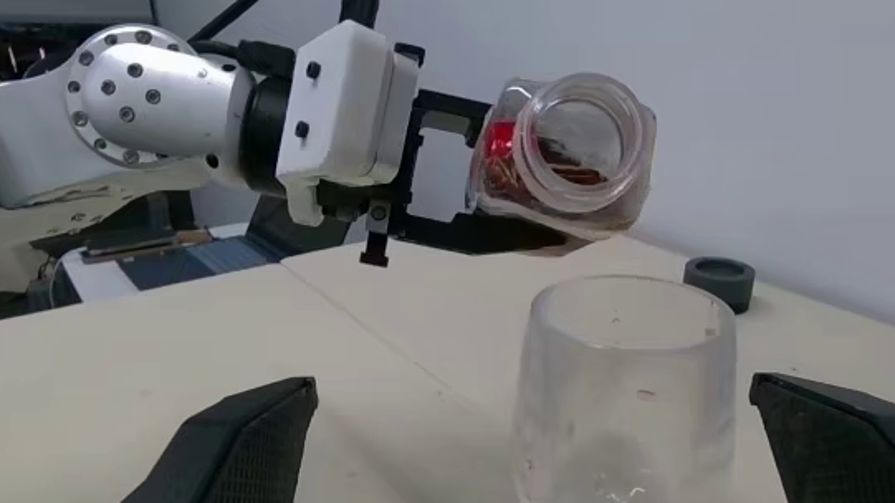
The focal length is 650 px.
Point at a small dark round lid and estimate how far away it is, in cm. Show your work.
Location: (720, 282)
Opposite edges: (692, 259), (751, 295)
Size in the image = sqrt((751 - 692)^2 + (295 - 259)^2) = 69 px
True size: about 5.9 cm
Depth = focal length * true size / size in the image = 650 * 5.9 / 69 = 55.6 cm
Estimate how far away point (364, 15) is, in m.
0.217
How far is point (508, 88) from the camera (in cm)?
21.8
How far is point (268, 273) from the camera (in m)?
0.652
